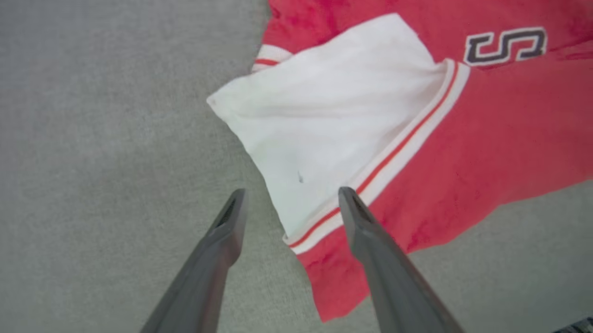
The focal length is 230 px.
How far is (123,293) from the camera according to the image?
0.536 ft

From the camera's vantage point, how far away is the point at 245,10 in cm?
15.9

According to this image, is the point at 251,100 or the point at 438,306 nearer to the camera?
the point at 438,306

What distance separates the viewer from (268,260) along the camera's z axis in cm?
16.4

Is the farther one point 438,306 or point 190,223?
point 190,223

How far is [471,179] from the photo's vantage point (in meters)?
0.160

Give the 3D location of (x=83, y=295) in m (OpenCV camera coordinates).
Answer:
(-0.164, 0.092, 0.163)

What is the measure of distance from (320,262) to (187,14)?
0.668 ft

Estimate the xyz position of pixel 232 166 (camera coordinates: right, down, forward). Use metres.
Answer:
(-0.045, -0.007, 0.160)

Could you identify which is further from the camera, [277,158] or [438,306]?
[277,158]

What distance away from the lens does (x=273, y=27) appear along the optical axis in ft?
0.490

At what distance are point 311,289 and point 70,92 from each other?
0.765ft

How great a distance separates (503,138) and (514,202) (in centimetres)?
5.1

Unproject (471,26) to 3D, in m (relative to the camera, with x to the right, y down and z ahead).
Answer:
(0.129, -0.112, 0.160)

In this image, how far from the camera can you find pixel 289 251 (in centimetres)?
16.4

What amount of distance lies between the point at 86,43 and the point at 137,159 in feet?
0.323

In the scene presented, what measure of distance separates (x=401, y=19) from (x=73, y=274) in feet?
1.001

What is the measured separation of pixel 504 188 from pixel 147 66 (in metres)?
0.275

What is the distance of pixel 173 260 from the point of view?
0.162m

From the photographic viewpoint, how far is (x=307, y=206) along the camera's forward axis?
0.158 meters

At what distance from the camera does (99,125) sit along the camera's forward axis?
0.159m
